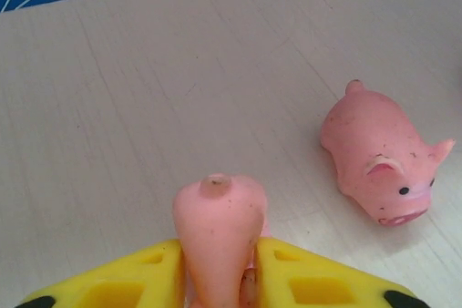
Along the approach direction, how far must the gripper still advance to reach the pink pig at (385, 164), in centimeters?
2.4 cm.

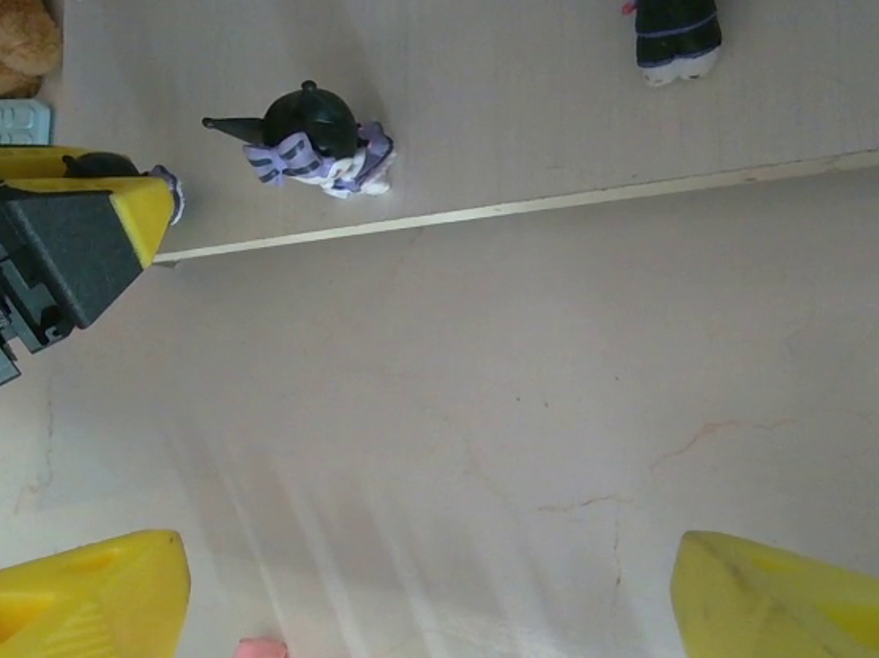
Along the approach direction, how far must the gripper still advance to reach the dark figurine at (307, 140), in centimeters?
14.7 cm.

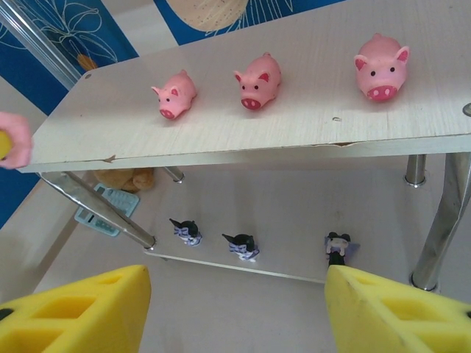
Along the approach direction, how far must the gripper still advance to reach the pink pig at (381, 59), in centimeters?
12.9 cm.

